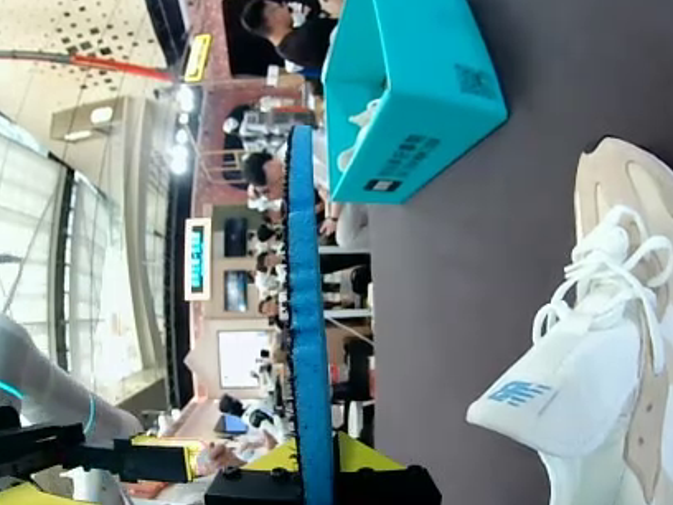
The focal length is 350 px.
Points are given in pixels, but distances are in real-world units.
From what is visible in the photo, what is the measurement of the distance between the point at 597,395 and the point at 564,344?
1.26 inches

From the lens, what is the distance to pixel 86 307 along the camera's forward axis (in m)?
5.081

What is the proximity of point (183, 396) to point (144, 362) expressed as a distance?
3.671ft

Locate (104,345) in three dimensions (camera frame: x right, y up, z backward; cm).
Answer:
(-439.4, -160.5, -534.0)

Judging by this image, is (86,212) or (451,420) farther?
(86,212)

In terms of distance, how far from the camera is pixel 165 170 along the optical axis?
20.079ft

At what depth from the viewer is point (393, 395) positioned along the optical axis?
2.321 feet

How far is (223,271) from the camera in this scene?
21.253 feet

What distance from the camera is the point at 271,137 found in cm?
443.2

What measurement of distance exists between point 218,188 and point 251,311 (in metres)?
2.465

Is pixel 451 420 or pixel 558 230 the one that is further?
pixel 451 420

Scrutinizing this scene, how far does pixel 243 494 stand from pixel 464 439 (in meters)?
0.447

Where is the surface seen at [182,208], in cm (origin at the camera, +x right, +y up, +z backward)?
(-301.8, 94.5, -637.8)

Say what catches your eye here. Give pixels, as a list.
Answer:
- shoe (630,380)

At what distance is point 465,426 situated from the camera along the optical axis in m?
0.408

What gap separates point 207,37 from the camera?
16.234 ft

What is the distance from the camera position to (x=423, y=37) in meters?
0.329
